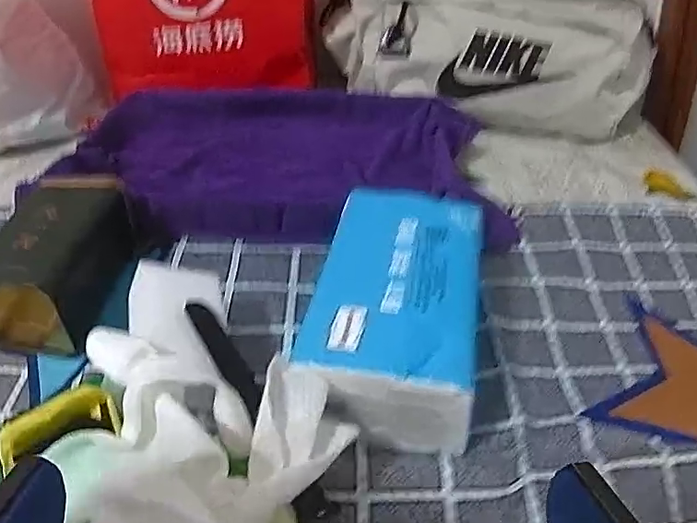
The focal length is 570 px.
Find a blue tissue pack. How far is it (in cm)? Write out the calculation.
Pixel: (396, 309)
Edges: (306, 309), (477, 329)
Apparent size = sqrt((477 - 306)^2 + (329 - 309)^2) = 172 px
Actual size ≈ 8.6 cm
Depth = focal length * actual size / apparent size = 570 * 8.6 / 172 = 28.5 cm
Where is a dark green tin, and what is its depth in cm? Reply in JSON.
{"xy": [45, 264], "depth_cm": 32.0}
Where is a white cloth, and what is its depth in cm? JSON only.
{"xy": [194, 458], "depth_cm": 21.6}
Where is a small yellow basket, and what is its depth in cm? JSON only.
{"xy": [55, 421], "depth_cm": 26.6}
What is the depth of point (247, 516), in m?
0.223
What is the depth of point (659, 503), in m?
0.237
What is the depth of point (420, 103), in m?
0.523
